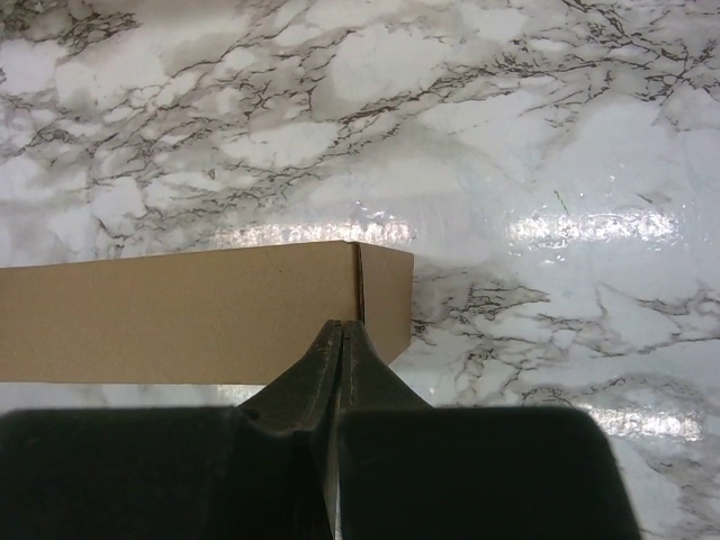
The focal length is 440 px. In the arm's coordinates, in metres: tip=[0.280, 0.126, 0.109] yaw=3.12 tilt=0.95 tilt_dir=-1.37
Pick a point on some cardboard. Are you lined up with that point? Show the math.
Cardboard: pixel (210, 317)
Where the gripper would land, going straight down: (378, 321)
Error right in the picture: about -0.053 m
Error up in the picture: about 0.004 m
Picture right, in the arm's axes = (cos(yaw), sin(yaw)) = (cos(3.12), sin(3.12)) = (-1.000, 0.022)
Picture up, in the arm's axes = (-sin(yaw), cos(yaw)) = (-0.022, -1.000)
Move = error right * picture right + error up * picture up = -0.053 * (-1.000, 0.022) + 0.004 * (-0.022, -1.000) = (0.053, -0.005) m
Goal = tip + move = (0.280, 0.126) + (0.053, -0.005) = (0.333, 0.121) m
Distance to move = sqrt(0.053^2 + (-0.005)^2) = 0.053 m
Lined up (within 0.02 m)? 0.053 >= 0.02, so no
